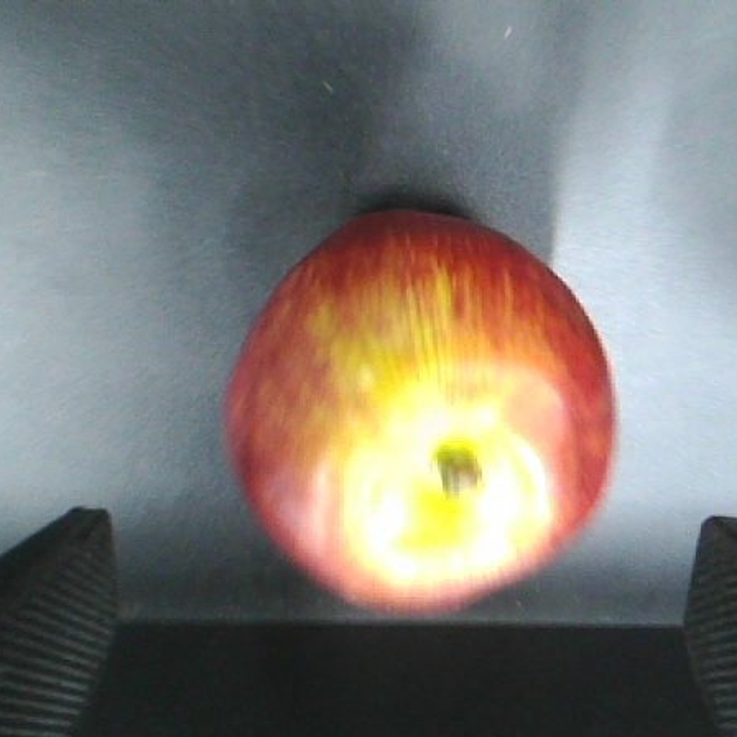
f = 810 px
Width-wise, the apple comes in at 69 millimeters.
